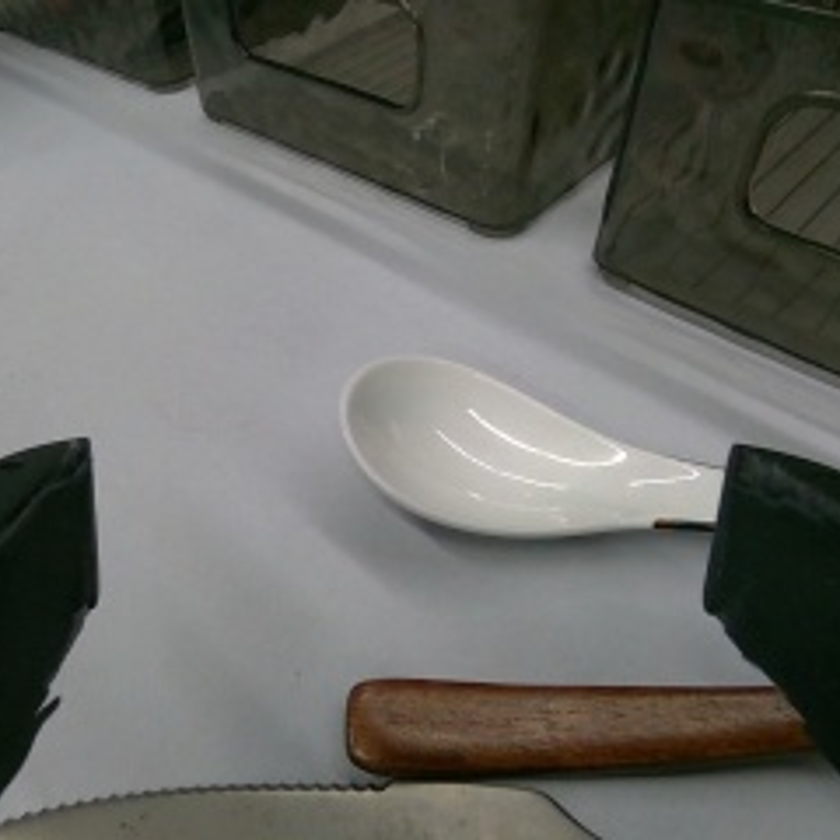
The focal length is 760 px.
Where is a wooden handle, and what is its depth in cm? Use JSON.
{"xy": [432, 726], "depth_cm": 13.0}
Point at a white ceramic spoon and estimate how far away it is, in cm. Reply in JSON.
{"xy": [467, 449], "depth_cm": 16.6}
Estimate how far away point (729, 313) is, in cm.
19.2
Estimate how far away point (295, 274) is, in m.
0.228
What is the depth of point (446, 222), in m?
0.241
